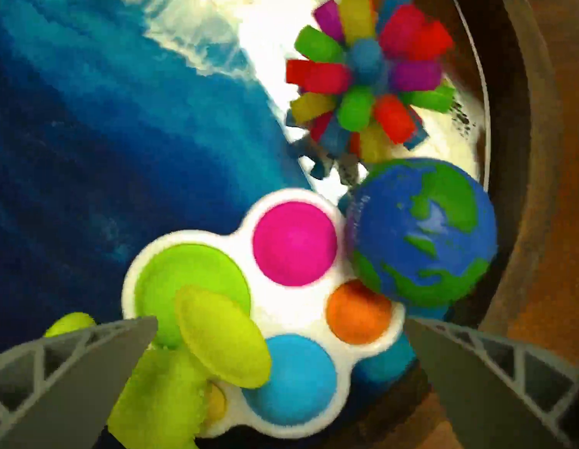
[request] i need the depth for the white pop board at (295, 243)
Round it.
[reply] The white pop board at (295, 243) sits about 19 cm away.
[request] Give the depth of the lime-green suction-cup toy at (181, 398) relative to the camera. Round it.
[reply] Approximately 15 cm.
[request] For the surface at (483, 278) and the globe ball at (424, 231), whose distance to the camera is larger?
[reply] The surface at (483, 278), by depth.
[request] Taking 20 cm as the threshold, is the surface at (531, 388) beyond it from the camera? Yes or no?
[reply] no
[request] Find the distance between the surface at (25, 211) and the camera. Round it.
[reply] Estimated at 20 cm.
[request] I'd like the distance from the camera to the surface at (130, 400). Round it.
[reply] Its depth is about 14 cm.
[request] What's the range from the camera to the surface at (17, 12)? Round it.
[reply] It's 20 cm away.
